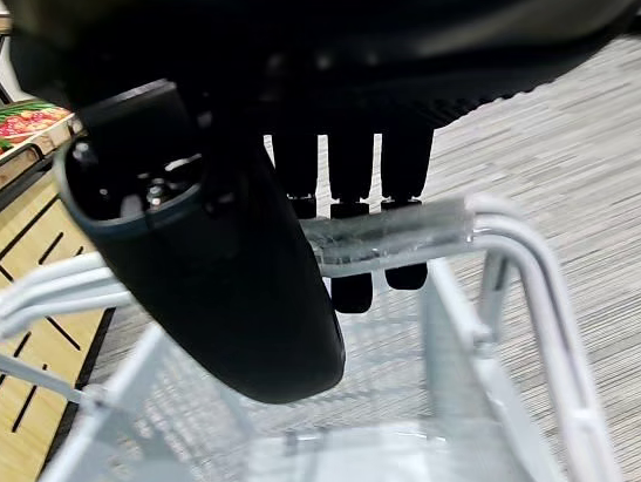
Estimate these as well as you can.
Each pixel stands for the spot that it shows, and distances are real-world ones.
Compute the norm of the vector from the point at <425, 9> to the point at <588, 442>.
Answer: about 5.5 inches
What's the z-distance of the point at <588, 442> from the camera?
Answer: about 4.5 inches
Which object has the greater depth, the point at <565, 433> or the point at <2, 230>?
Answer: the point at <2, 230>
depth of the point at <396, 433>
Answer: about 16.5 inches
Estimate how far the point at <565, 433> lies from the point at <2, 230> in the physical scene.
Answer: about 47.2 inches
